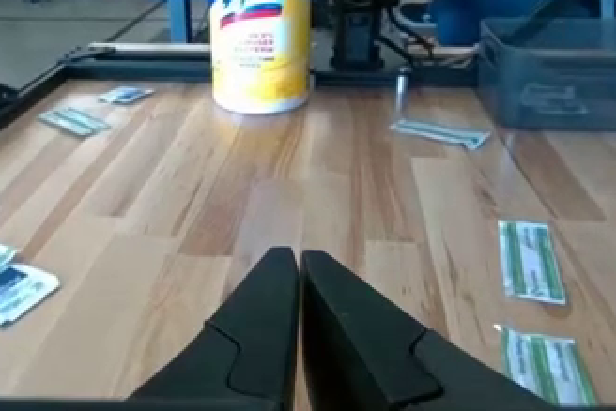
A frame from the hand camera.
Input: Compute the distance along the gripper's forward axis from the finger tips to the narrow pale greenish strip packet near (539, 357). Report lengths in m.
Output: about 0.172 metres
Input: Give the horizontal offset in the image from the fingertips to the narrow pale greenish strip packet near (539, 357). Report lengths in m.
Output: 0.142 metres right
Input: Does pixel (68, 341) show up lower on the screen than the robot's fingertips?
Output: yes
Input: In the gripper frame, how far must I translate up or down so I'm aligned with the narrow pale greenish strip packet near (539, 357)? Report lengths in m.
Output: 0.143 metres down
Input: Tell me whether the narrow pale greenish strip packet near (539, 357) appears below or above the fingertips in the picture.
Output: below
